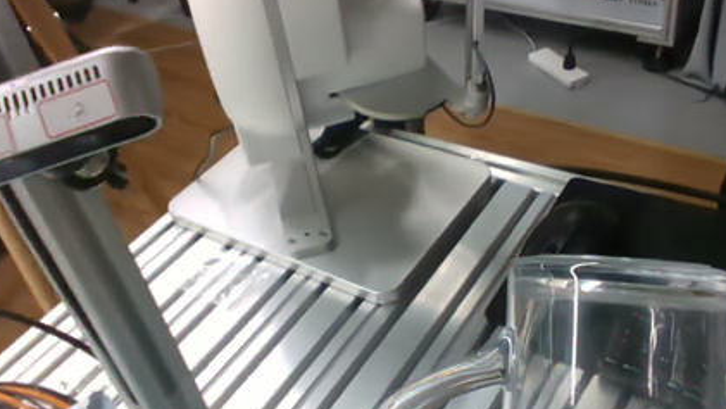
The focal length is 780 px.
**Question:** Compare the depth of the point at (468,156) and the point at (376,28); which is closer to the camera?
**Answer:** The point at (376,28).

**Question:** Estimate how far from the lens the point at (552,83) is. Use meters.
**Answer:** 2.63 m.

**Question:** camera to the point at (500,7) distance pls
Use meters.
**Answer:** 2.83 m.

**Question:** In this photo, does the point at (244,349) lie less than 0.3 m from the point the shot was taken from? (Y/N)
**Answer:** N.

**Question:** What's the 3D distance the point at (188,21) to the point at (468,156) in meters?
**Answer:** 2.88 m.

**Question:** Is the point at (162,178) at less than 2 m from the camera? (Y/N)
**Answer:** N.

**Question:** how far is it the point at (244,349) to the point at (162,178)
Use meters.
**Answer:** 1.97 m.

